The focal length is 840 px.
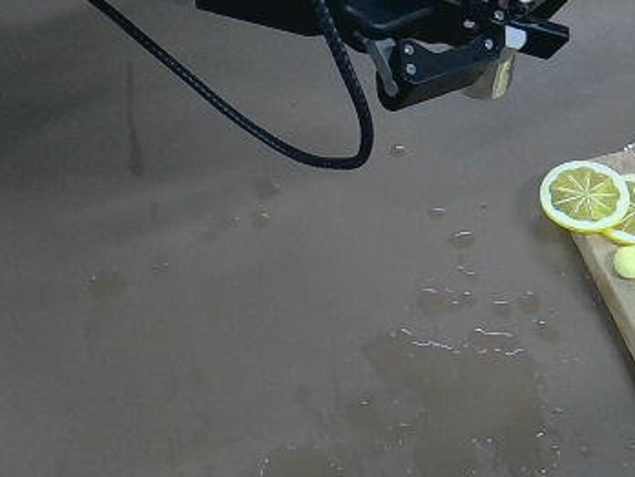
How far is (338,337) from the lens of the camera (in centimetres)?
53.2

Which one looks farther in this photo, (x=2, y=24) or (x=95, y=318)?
(x=2, y=24)

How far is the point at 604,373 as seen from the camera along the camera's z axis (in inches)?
20.31

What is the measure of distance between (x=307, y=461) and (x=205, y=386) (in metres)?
0.079

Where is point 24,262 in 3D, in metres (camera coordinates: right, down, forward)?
(-0.190, 0.016, 0.564)

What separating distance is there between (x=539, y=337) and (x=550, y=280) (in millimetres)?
44

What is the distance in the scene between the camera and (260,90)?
0.644 m

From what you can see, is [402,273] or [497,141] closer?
[402,273]

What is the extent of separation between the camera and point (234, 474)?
0.485 metres

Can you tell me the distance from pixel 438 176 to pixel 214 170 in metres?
0.158

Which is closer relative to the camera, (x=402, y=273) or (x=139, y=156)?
(x=402, y=273)

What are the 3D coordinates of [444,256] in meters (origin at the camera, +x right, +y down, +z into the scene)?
(0.085, 0.012, 0.563)

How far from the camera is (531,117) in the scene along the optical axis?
24.70 inches

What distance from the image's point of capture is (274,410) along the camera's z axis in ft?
1.659

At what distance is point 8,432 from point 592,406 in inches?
13.75

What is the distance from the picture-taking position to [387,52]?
39.6cm

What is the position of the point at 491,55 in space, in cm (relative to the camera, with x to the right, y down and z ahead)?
(8.4, -8.8, 40.8)

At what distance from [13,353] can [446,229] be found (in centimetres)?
28.8

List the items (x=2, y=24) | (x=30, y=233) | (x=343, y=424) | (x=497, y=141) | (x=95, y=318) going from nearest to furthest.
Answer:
(x=343, y=424) < (x=95, y=318) < (x=30, y=233) < (x=497, y=141) < (x=2, y=24)

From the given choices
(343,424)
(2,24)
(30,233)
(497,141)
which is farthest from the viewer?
(2,24)

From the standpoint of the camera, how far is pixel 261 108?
634 mm

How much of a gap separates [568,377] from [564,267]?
8.0 centimetres

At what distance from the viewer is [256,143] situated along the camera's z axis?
61.6cm
